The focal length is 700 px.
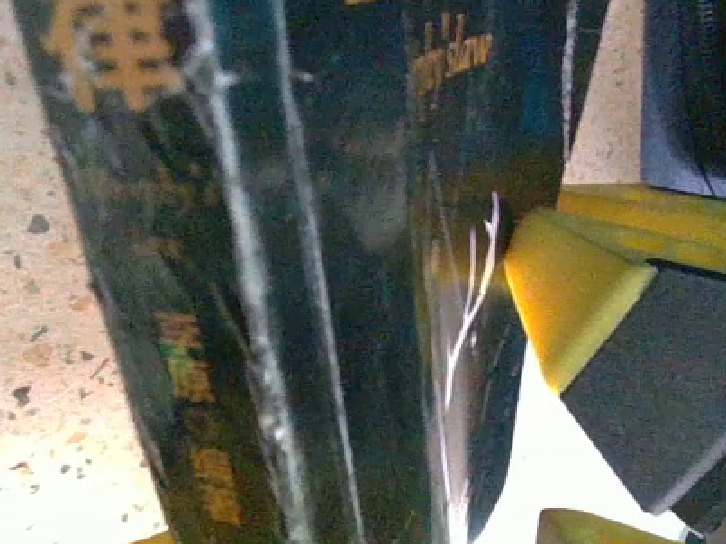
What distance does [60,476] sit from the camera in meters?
0.115

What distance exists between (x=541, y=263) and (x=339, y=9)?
0.116m

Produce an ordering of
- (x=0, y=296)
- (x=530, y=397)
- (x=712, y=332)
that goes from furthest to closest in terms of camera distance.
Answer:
(x=530, y=397)
(x=712, y=332)
(x=0, y=296)

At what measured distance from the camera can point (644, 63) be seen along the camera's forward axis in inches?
8.01

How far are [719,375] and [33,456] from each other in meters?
0.123

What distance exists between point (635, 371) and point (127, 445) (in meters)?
0.098

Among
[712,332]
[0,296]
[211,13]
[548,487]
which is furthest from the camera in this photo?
[548,487]

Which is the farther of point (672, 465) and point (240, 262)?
point (672, 465)

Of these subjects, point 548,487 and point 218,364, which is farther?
point 548,487

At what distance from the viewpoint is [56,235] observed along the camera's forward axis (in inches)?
3.95

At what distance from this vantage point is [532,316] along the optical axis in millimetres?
155

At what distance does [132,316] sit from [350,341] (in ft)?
0.053

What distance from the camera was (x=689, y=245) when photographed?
14.4cm

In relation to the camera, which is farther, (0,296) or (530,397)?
(530,397)

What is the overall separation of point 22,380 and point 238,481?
0.221ft

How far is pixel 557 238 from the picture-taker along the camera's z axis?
152mm

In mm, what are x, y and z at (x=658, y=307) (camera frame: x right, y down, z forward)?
(58, 7, 134)

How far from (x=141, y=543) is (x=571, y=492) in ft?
0.924

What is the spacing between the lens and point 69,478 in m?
0.117

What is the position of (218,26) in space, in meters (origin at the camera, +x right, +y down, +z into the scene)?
(-0.008, -0.014, 0.039)

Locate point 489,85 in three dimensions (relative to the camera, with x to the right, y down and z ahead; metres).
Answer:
(0.024, -0.035, 0.132)

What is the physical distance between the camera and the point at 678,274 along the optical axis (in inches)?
5.14

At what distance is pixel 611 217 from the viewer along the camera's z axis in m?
0.173
